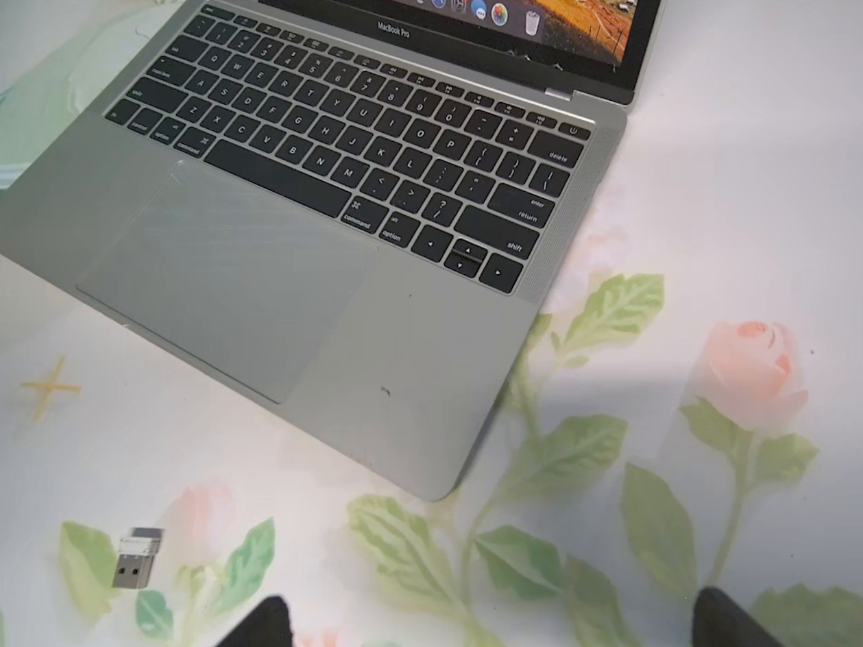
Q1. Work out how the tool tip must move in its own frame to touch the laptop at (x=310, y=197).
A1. 9.3cm to the left; 4.4cm up; 19.5cm forward

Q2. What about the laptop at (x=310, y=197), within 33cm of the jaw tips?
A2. yes

